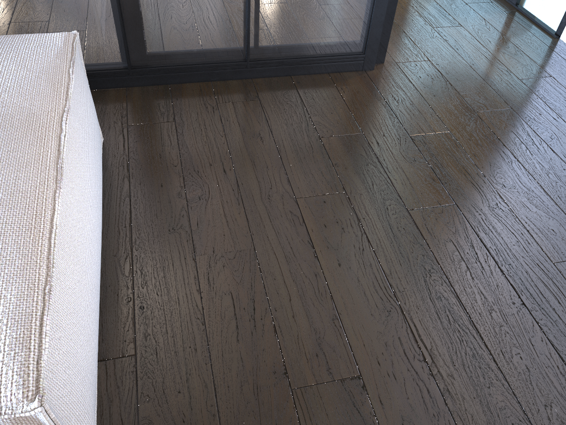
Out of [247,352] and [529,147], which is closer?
[247,352]

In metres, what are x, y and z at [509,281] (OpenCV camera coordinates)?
(0.57, 0.16, 1.22)

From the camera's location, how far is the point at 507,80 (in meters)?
1.93

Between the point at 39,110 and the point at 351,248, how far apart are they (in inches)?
30.9

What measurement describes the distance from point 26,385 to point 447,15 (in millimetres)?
2359

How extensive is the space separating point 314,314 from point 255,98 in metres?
0.90

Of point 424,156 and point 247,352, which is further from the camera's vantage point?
point 424,156

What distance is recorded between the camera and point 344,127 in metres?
1.64

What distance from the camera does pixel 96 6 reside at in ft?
5.03

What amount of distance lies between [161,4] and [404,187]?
97 centimetres

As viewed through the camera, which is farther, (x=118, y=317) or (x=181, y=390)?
(x=118, y=317)

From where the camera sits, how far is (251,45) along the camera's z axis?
175cm

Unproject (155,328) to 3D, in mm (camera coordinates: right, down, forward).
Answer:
(-278, 247, 1070)

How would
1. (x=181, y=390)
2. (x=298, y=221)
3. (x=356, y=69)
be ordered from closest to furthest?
(x=181, y=390), (x=298, y=221), (x=356, y=69)

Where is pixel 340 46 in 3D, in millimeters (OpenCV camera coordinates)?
(216, -631, 1832)

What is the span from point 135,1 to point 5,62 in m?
0.58

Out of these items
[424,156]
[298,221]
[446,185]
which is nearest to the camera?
[298,221]

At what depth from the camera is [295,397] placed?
982 mm

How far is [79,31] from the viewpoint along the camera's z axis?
5.16 feet

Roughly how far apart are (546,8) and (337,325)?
6.74ft

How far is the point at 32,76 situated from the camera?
42.3 inches

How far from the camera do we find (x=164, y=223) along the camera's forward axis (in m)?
1.29

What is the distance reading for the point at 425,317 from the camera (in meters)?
1.13
